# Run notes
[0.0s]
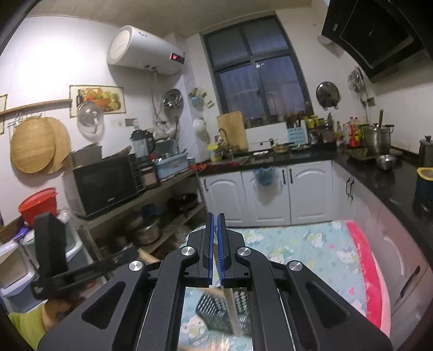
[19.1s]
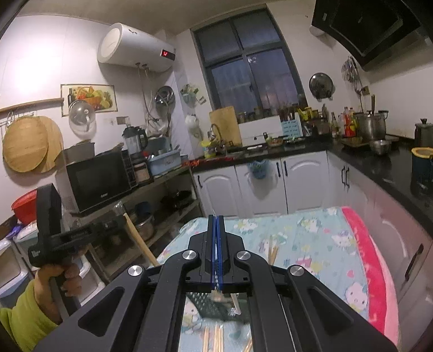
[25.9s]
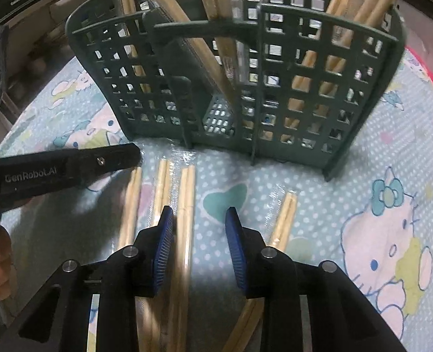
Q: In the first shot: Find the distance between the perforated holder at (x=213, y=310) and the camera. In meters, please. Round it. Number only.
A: 0.3
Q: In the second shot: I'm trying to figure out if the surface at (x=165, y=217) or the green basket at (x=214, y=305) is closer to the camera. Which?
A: green basket at (x=214, y=305)
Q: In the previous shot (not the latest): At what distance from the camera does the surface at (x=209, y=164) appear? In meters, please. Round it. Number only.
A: 1.6
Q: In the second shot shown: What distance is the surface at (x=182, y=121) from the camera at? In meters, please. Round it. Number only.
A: 1.9
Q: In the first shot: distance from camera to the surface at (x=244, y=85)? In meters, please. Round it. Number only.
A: 1.9
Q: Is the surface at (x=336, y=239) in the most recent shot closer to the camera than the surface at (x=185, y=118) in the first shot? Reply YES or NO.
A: YES.
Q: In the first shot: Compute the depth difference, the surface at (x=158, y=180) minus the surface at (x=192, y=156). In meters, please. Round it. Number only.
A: -0.7
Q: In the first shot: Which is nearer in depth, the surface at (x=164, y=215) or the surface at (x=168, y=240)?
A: surface at (x=168, y=240)
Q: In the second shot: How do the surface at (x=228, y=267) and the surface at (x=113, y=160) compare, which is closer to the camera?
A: surface at (x=228, y=267)
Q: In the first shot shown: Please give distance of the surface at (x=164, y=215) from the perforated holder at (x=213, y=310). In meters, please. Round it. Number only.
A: 1.3
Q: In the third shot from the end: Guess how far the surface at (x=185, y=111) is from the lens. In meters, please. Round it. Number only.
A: 1.8
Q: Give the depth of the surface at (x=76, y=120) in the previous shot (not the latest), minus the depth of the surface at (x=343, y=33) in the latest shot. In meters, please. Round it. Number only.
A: 0.9
